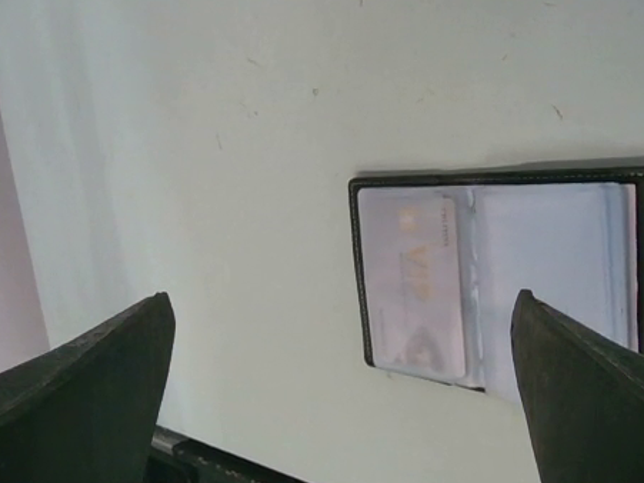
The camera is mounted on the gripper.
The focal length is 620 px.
Input: Should a planner that only sees the left half of the picture be able to grasp the holder at (506,273)?
Output: no
Input: Does moving the pale card at (419,279) to the image centre require increasing its x-coordinate?
Output: no
Input: Does dragging the holder at (506,273) rightward take it away from the middle of the image?
Output: yes
